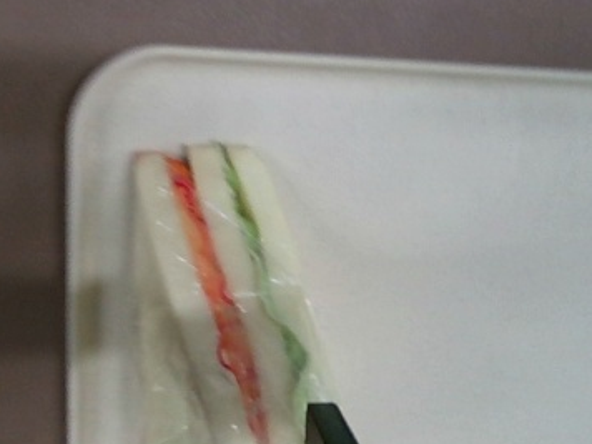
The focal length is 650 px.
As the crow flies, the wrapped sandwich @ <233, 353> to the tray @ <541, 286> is 16.4 cm.
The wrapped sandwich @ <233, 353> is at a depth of 21.3 cm.
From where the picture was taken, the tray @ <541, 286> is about 31.1 cm away.
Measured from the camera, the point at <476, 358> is 31.3 cm away.
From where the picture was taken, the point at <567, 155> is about 29.6 cm away.
